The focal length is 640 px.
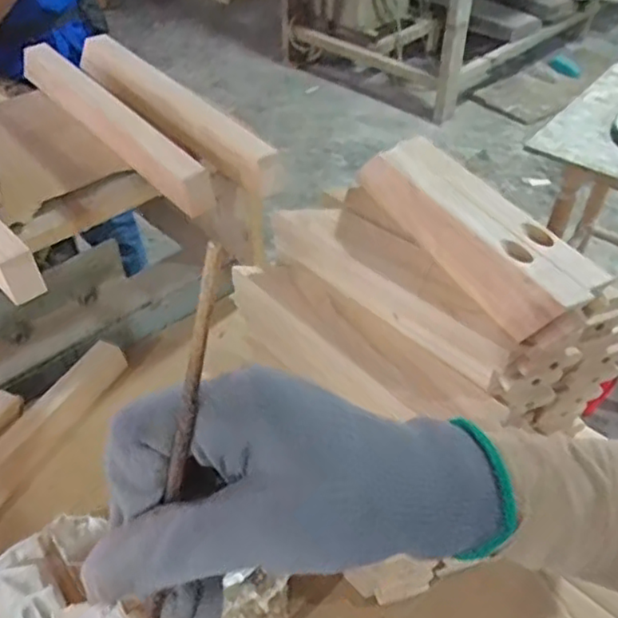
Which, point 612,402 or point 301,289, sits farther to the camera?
point 612,402

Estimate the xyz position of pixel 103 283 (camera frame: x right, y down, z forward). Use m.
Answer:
(-0.298, -0.036, 0.926)

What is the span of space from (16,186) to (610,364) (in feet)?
2.14

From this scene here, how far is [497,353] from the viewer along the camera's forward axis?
0.52 meters

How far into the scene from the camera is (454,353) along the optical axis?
56.1cm

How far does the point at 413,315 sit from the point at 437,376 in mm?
58

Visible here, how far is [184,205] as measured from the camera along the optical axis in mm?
668

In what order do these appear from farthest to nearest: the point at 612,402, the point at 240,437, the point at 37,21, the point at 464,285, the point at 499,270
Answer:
1. the point at 612,402
2. the point at 37,21
3. the point at 464,285
4. the point at 499,270
5. the point at 240,437

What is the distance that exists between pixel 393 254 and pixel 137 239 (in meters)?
1.23

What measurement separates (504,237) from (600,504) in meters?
0.32

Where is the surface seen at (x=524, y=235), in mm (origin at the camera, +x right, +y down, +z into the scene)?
(175, -60, 519)

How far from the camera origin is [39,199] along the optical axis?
2.350ft

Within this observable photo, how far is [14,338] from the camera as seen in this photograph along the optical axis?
2.740 ft

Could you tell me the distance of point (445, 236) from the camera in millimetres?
566

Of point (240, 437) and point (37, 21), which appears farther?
point (37, 21)

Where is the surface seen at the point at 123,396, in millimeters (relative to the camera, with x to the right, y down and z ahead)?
(-254, 120, 876)

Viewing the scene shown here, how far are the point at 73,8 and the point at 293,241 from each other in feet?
3.87

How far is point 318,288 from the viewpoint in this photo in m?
0.65

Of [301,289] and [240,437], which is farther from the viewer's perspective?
[301,289]

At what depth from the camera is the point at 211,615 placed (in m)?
0.22

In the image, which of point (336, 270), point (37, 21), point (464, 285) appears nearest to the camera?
point (464, 285)

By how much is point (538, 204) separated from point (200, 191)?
243.0cm

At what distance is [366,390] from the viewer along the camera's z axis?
0.58 meters
